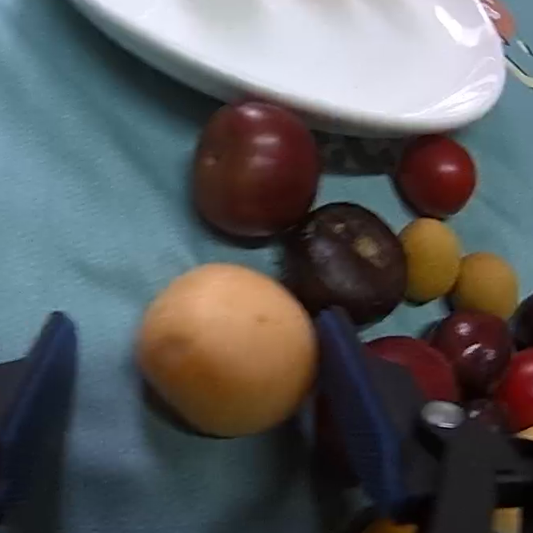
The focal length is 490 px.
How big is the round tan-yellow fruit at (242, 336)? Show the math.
Real size: about 3.8 cm
Opposite edges: (171, 408), (287, 292)
Apparent size = sqrt((287 - 171)^2 + (408 - 292)^2) = 164 px
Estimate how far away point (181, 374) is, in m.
0.102
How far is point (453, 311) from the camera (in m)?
0.143
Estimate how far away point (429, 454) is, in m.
0.067
